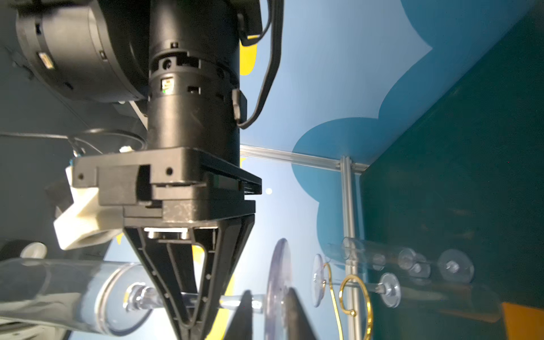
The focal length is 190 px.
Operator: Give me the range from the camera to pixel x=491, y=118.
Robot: 380 mm, roughly.
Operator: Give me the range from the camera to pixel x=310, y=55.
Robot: 504 mm, roughly.
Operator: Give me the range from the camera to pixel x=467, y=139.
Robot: 417 mm, roughly.
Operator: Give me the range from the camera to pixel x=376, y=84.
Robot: 552 mm, roughly.
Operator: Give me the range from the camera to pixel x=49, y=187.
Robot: 109 mm, roughly.
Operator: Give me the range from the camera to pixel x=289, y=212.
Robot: 774 mm, roughly.
